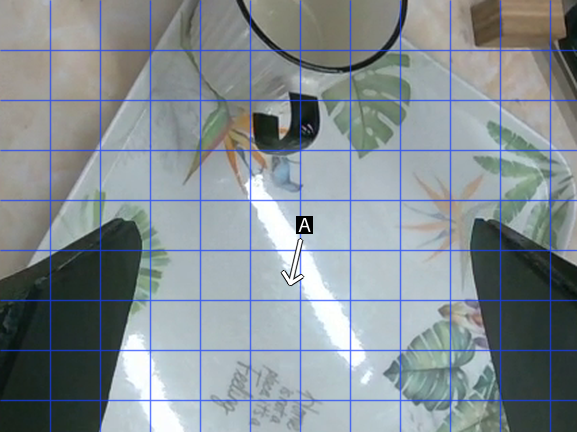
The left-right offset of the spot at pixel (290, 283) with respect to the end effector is 0.8 cm to the left.
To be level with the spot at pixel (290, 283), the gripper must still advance 8.4 cm.
